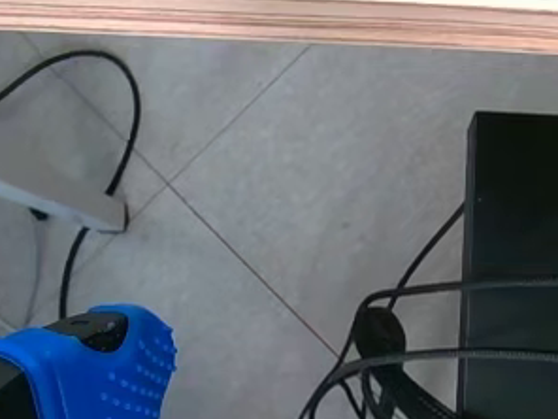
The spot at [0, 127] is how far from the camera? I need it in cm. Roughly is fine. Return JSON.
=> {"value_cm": 90}
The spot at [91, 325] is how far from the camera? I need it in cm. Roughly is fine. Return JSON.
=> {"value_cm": 10}
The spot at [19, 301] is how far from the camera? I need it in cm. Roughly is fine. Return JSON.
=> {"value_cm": 87}
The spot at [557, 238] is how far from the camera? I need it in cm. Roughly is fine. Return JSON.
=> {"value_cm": 33}
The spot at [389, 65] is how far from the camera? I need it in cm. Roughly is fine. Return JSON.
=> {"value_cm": 84}
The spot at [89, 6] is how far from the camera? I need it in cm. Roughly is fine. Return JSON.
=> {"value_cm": 12}
